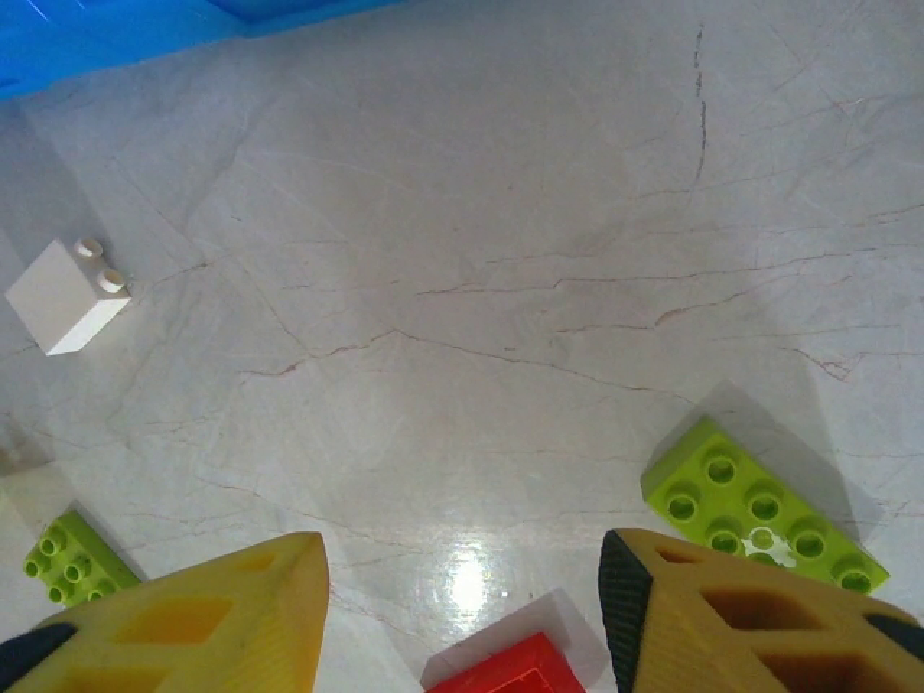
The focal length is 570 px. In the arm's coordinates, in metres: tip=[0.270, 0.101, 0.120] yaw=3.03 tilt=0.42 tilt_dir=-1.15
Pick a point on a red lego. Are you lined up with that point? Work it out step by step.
Red lego: at (530, 667)
Going straight down, the gripper lands at: (532, 415)
Offset right in the picture ≈ 0.001 m
Offset up in the picture ≈ -0.081 m
Picture right, in the arm's axes = (cos(yaw), sin(yaw)) = (cos(3.03), sin(3.03)) = (-0.994, 0.111)
Picture up, in the arm's axes = (-sin(yaw), cos(yaw)) = (-0.111, -0.994)
Move = offset right × picture right + offset up × picture up = 0.001 × (-0.994, 0.111) + (-0.081) × (-0.111, -0.994) = (0.008, 0.081) m
Goal = tip + move = (0.270, 0.101) + (0.008, 0.081) = (0.278, 0.182) m
Distance to move = √(0.008² + 0.081²) = 0.081 m
Lined up (within 0.02 m)? 0.081 ≥ 0.02, so no
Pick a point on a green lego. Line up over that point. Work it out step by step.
Green lego: at (78, 569)
Going straight down, the gripper lands at: (532, 415)
Offset right in the picture ≈ -0.197 m
Offset up in the picture ≈ -0.073 m
Picture right, in the arm's axes = (cos(yaw), sin(yaw)) = (cos(3.03), sin(3.03)) = (-0.994, 0.111)
Picture up, in the arm's axes = (-sin(yaw), cos(yaw)) = (-0.111, -0.994)
Move = offset right × picture right + offset up × picture up = -0.197 × (-0.994, 0.111) + (-0.073) × (-0.111, -0.994) = (0.204, 0.051) m
Goal = tip + move = (0.270, 0.101) + (0.204, 0.051) = (0.474, 0.152) m
Distance to move = √(0.204² + 0.051²) = 0.210 m
Already lined up (within 0.02 m)? 0.210 ≥ 0.02, so no
